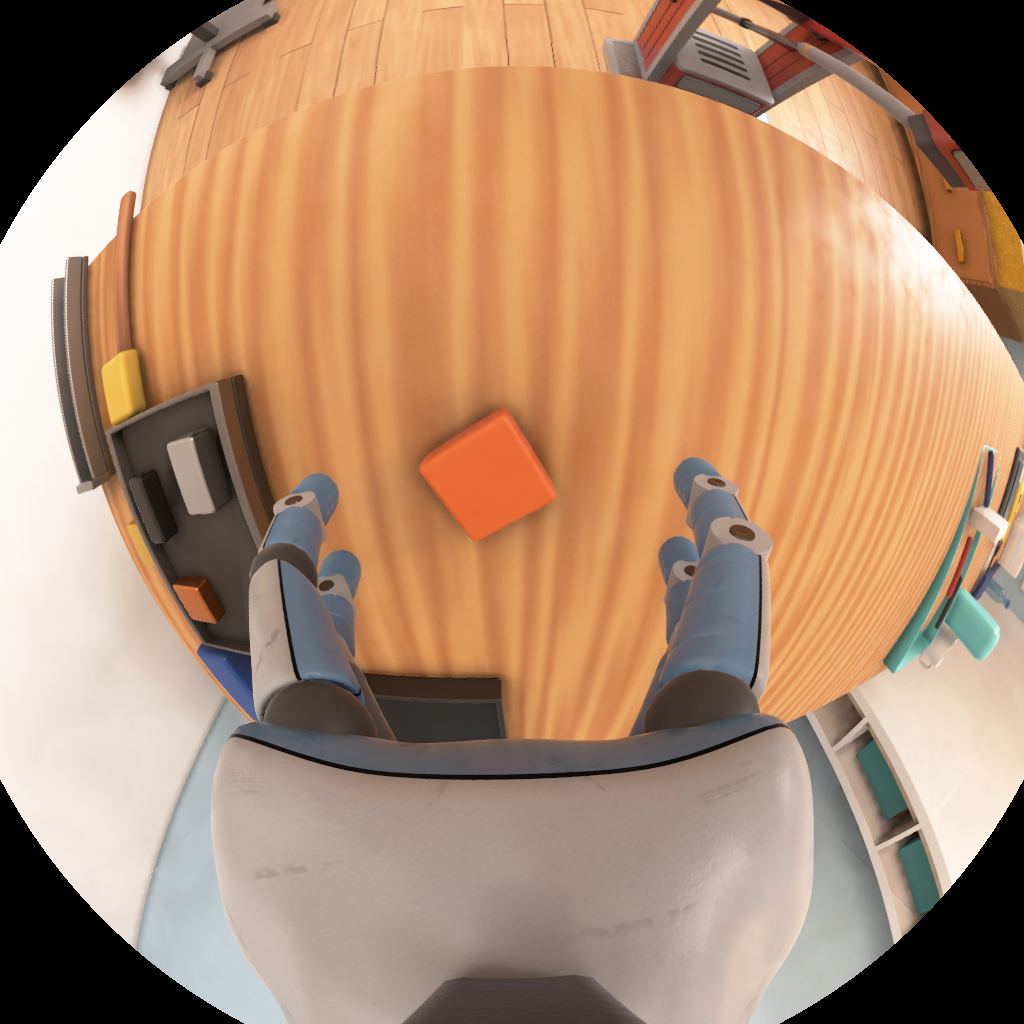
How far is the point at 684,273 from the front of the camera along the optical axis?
134 millimetres

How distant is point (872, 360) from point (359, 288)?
347mm

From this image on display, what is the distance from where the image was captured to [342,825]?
2.0 centimetres

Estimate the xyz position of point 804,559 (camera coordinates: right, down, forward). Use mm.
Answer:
(251, 41, 223)

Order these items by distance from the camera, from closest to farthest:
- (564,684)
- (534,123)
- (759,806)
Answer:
(759,806) → (534,123) → (564,684)

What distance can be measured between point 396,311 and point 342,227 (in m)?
0.060

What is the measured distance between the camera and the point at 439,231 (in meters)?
0.125

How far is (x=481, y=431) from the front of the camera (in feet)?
0.501

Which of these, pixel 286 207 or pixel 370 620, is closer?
pixel 286 207

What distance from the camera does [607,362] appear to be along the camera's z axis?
0.158 meters

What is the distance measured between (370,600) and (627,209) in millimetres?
285

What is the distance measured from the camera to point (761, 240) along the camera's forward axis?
0.386ft

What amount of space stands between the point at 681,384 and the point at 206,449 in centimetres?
27.3

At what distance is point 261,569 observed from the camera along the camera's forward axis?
2.57 inches

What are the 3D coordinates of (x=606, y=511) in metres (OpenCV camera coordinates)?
(0.055, 0.000, 0.197)

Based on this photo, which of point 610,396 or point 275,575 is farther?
point 610,396

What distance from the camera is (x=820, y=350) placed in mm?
145

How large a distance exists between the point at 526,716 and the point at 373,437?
289mm

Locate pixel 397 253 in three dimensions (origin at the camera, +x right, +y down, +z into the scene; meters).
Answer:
(-0.055, -0.125, 0.129)

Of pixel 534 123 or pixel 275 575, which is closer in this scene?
pixel 275 575

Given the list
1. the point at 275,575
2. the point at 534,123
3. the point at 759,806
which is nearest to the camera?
the point at 759,806

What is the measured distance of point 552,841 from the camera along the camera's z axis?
20mm

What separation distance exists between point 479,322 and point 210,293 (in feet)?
0.570
